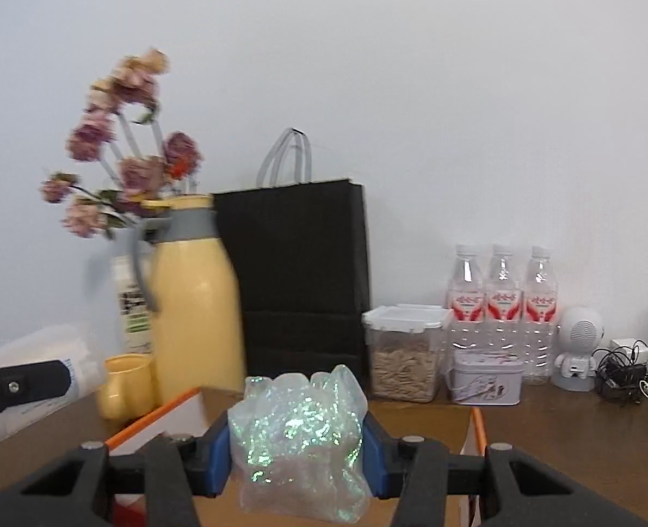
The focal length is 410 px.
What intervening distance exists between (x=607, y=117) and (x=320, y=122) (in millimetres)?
525

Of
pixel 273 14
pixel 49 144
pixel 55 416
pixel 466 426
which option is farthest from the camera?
pixel 49 144

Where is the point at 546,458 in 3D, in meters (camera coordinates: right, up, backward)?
(0.259, -0.208, -0.371)

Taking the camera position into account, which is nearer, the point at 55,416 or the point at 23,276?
the point at 55,416

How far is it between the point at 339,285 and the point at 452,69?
42.8 cm

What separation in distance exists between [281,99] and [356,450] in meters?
0.711

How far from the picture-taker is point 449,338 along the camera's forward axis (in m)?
0.605

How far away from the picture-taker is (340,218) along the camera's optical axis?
59.0 centimetres

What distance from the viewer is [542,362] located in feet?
1.897

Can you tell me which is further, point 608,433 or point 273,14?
point 273,14

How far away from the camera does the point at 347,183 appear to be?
57.8 cm

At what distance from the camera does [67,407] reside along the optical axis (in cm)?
54.5

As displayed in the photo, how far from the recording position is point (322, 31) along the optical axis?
0.681 meters

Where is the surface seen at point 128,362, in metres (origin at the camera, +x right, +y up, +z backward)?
(-0.312, -0.151, -0.577)

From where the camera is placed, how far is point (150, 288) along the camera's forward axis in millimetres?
521

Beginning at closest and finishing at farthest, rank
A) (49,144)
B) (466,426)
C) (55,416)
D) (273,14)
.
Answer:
(466,426) < (55,416) < (273,14) < (49,144)

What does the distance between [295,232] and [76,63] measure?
830 millimetres

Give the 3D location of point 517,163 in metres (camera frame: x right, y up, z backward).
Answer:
(0.324, 0.178, -0.614)

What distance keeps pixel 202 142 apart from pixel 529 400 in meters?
0.747

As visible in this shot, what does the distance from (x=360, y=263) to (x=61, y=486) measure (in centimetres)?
55.9

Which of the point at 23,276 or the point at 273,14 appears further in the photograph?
the point at 23,276

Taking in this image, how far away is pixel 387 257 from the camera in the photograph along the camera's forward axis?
0.690 metres

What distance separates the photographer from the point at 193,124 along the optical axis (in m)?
0.770
